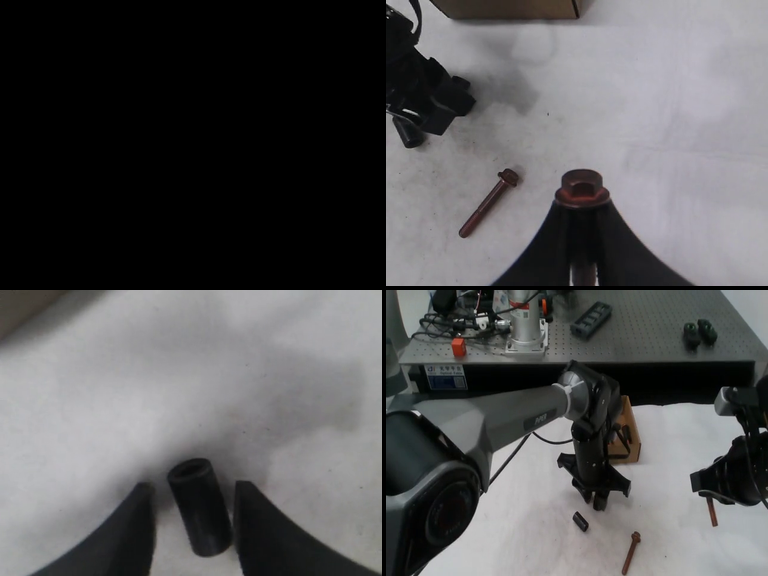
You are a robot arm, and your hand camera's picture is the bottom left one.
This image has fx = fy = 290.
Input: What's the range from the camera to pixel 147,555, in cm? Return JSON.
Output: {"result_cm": 9.9}
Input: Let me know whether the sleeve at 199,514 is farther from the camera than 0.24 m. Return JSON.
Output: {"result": false}
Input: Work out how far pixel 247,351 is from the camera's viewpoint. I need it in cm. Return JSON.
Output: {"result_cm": 11.2}
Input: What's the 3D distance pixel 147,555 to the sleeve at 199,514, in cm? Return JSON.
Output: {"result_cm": 2.3}
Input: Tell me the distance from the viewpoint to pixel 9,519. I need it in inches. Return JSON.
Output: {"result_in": 4.5}
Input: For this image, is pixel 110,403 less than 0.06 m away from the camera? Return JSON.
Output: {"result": false}
